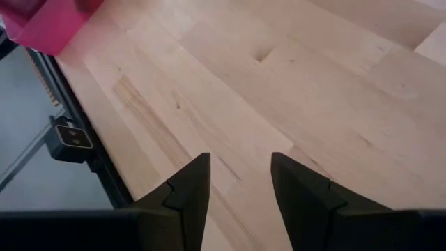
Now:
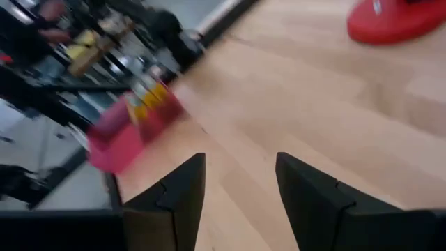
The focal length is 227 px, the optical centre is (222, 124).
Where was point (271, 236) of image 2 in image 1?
[239, 87]
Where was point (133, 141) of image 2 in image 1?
[64, 13]
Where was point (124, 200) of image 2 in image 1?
[69, 84]
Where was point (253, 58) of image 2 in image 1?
out of view
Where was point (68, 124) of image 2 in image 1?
out of view
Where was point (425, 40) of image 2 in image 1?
out of view
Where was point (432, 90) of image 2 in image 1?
out of view
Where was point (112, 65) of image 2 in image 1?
out of view
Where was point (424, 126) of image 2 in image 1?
out of view
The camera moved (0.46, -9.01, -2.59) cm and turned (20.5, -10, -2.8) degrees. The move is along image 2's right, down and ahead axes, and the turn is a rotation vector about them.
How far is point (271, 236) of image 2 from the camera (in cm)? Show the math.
Match in image 1: (239, 87)
Lens distortion: small
With the camera's turn undone = (239, 87) rotated by (-20.5, 10, 2.8) degrees = (280, 171)
Parallax in y = 171 - 236 = -65 px
Pixels from centre = 171 - 124 = 47 px
Depth = (focal length * move down - pixels from centre * move ahead) / parallax = (227 * (-9.01) - 47 * (-2.59)) / (-65) = (-2045.27 - (-121.73)) / (-65) = -1923.54 / (-65) = 29.6 cm
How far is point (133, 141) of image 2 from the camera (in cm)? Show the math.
Match in image 1: (64, 13)
Lens distortion: small
With the camera's turn undone = (64, 13) rotated by (-20.5, 10, 2.8) degrees = (131, 102)
Parallax in y = 102 - 141 = -39 px
Pixels from centre = 102 - 124 = -22 px
Depth = (focal length * move down - pixels from centre * move ahead) / parallax = (227 * (-9.01) - (-22) * (-2.59)) / (-39) = (-2045.27 - 56.98) / (-39) = -2102.25 / (-39) = 53.9 cm
